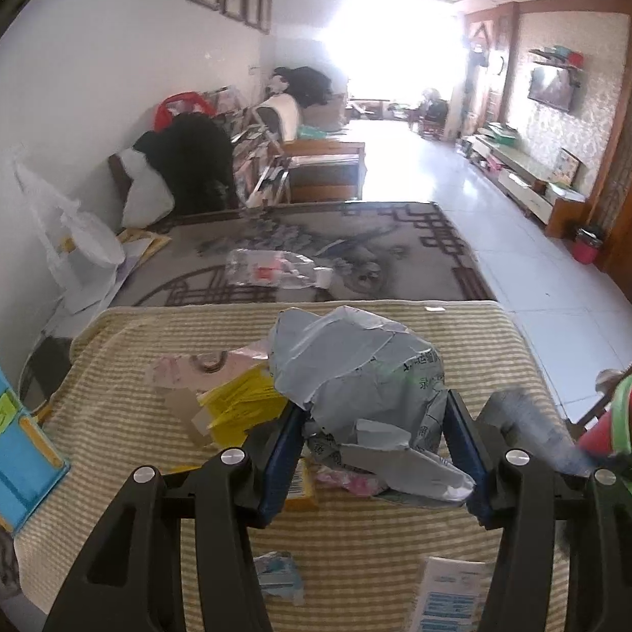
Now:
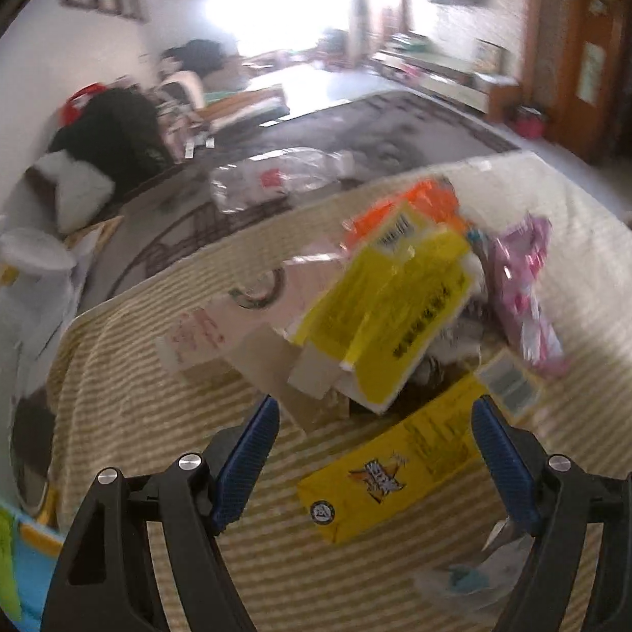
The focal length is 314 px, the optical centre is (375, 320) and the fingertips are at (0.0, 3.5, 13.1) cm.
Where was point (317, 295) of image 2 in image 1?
[224, 382]
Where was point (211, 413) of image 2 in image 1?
[162, 421]
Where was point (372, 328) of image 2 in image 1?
[228, 415]
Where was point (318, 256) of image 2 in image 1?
[253, 352]
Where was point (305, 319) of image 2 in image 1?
[209, 393]
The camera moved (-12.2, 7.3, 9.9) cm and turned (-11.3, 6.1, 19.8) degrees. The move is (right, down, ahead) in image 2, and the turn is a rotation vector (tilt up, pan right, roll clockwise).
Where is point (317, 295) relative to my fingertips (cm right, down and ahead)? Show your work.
Match in image 1: (224, 382)
Lens distortion: too large to triangulate
Depth ~ 22.0 cm
Right of the camera = (x - centre x) * depth / focal length = (317 - 375) * 22.0 / 314 = -4.1 cm
Down from the camera = (y - centre y) * depth / focal length = (295 - 320) * 22.0 / 314 = -1.8 cm
From the fingertips = (right, down, depth) - fingertips = (-4.1, -1.8, 22.0) - (0.0, 3.5, 13.1) = (-4.1, -5.3, 8.9) cm
Is that point where the fingertips would close? no
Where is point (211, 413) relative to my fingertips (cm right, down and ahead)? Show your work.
Match in image 1: (162, 421)
Lens distortion: too large to triangulate
Depth ~ 20.5 cm
Right of the camera ~ -12.3 cm
Down from the camera ~ 7.0 cm
From the fingertips = (right, down, depth) - fingertips = (-12.3, 7.0, 20.5) - (0.0, 3.5, 13.1) = (-12.3, 3.5, 7.4) cm
Is that point where the fingertips would close? no
